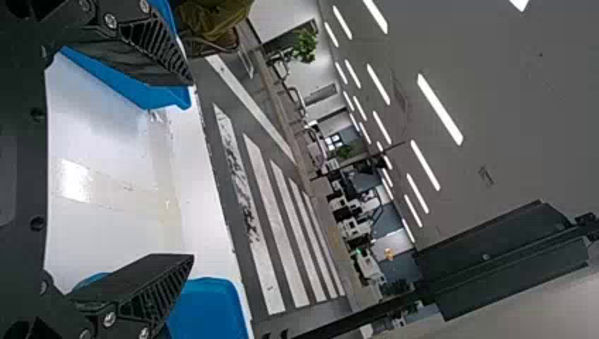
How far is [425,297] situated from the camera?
141.5cm

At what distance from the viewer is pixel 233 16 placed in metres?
1.707

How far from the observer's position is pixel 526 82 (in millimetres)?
2583

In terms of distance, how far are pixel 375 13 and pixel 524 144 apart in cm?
346.7

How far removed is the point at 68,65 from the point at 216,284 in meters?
0.356

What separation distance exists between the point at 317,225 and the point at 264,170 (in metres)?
2.643

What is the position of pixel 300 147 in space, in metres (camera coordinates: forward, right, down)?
(7.958, -0.106, -0.531)

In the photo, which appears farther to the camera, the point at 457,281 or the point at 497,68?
the point at 497,68

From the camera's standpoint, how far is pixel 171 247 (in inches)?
17.89

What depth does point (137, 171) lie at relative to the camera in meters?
0.457

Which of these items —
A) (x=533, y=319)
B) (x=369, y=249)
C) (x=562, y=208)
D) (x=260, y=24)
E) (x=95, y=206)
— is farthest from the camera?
(x=369, y=249)

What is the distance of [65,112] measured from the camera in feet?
1.229

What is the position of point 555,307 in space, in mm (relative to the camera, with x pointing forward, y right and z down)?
(1849, 1527, 846)

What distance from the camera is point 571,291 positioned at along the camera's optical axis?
72.90 inches

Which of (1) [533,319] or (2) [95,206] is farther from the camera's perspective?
(1) [533,319]

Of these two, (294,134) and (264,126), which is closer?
(264,126)

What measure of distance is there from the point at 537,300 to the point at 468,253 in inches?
33.77

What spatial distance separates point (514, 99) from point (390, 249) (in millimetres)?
9637

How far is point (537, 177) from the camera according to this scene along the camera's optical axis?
3.013 m

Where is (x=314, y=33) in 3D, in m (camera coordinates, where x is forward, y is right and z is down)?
(8.085, 0.265, -3.570)

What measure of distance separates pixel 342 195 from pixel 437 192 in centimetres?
342.0

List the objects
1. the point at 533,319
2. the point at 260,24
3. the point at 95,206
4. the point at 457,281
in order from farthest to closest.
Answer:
the point at 260,24 → the point at 533,319 → the point at 457,281 → the point at 95,206

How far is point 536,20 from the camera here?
2.210m
